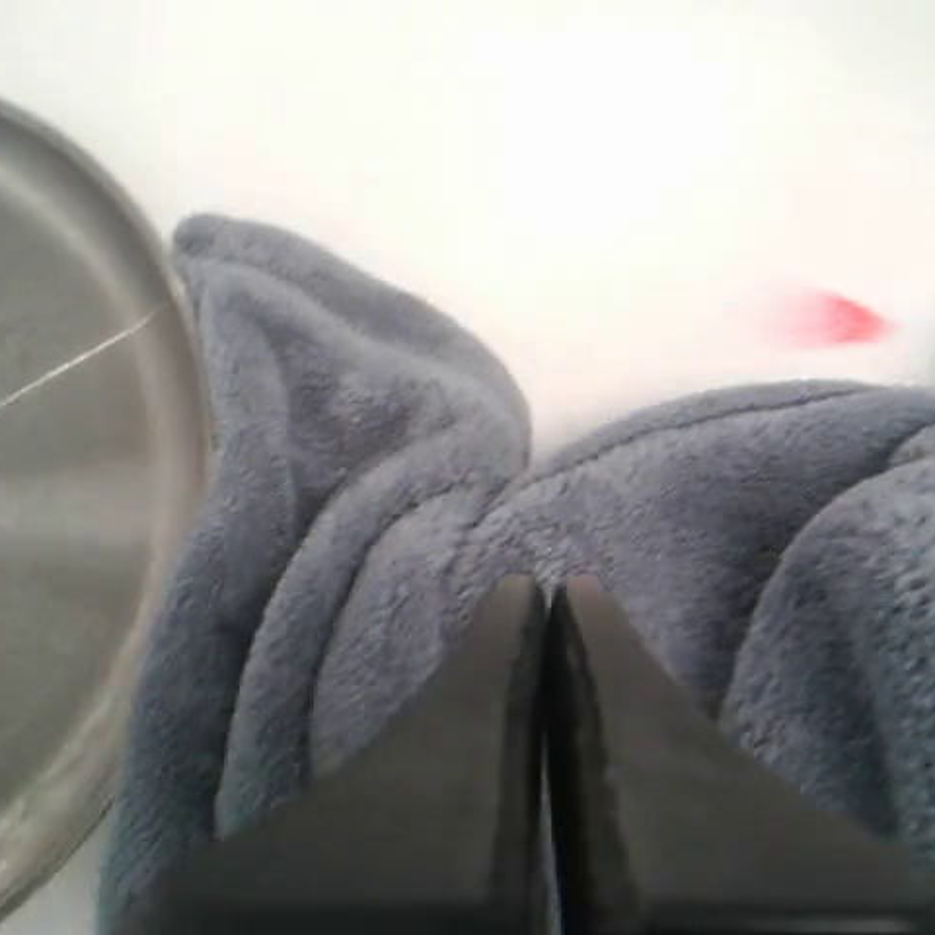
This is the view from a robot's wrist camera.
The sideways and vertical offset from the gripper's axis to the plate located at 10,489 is 15.1 cm to the left and 4.2 cm down.
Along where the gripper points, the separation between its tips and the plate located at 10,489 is 15.7 cm.
